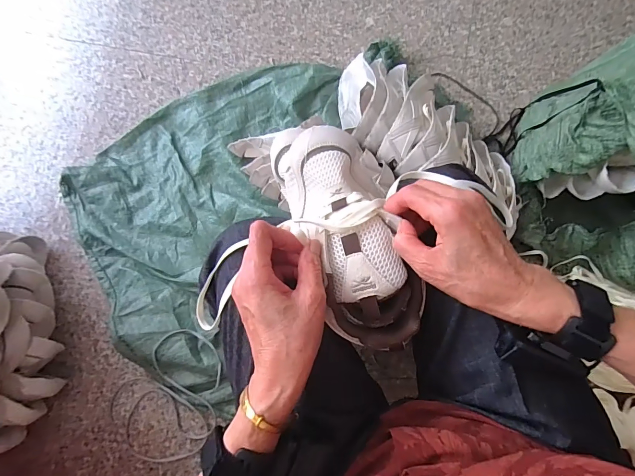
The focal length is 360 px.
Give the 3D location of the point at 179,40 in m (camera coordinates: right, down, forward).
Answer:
(-0.295, -0.434, 0.828)

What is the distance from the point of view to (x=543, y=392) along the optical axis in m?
0.302

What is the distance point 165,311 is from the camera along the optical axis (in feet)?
2.377

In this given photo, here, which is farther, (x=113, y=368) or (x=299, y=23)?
(x=299, y=23)

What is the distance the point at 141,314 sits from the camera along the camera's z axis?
0.721m

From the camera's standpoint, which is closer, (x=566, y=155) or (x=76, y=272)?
(x=566, y=155)

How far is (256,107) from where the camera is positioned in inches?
31.11

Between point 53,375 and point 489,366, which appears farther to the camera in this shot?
point 53,375

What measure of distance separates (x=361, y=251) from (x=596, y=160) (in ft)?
1.544

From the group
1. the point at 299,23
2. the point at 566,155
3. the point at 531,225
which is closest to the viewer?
the point at 566,155

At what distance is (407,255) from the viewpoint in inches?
11.42

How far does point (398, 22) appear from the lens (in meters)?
0.788

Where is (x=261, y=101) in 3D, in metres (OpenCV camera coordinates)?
(-0.114, -0.290, 0.787)

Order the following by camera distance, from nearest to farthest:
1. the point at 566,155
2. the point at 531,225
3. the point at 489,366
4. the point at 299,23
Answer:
the point at 489,366 → the point at 566,155 → the point at 531,225 → the point at 299,23

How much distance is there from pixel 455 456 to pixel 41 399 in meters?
0.742

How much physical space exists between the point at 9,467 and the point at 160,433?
0.252 m

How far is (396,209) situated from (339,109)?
51.8cm

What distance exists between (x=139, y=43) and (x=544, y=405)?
3.178 ft

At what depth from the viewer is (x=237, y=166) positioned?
2.539ft

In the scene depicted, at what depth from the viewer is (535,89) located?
725mm

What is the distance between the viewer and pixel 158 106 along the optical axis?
815 mm

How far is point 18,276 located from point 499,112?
95.4 cm

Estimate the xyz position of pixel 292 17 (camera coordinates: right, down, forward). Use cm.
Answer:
(-5.1, -48.9, 81.4)
